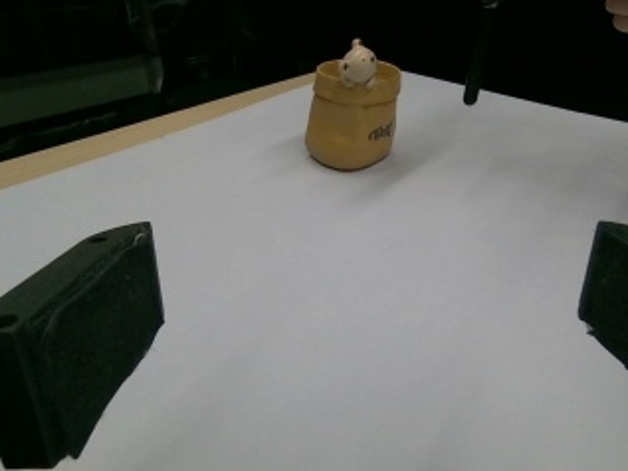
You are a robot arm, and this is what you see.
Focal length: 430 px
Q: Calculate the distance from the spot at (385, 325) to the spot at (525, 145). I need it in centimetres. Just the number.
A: 31.3
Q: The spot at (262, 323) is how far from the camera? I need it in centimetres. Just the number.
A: 23.6
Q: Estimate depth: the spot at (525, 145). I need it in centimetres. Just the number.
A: 44.1
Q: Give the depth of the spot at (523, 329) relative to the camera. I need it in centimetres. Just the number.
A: 23.3
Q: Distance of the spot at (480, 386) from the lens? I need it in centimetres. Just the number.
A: 20.3
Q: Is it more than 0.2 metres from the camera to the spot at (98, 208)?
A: yes
